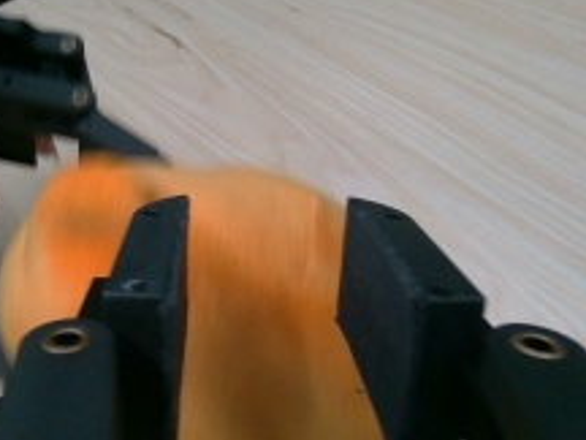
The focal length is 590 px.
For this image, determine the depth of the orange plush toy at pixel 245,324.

about 11.5 centimetres

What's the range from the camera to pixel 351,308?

about 9.5 centimetres

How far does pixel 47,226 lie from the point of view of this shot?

about 12.6 centimetres

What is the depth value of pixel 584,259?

about 26.0 centimetres

